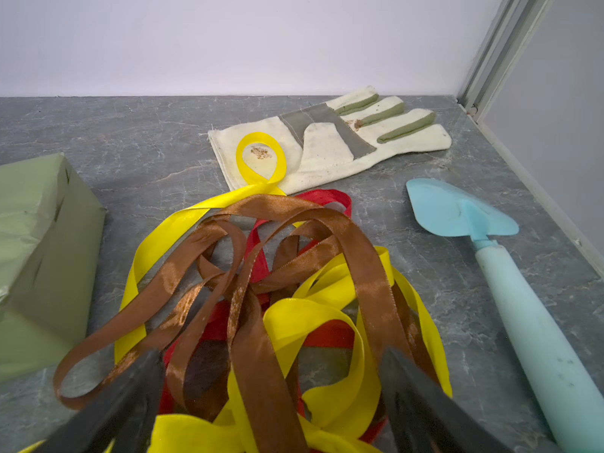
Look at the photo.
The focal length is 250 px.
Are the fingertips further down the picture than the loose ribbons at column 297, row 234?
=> yes
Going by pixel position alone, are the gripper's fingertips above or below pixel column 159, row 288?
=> below
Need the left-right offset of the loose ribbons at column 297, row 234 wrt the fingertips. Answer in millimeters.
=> 21 millimeters to the right
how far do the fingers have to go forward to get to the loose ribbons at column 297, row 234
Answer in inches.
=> 4.4 inches
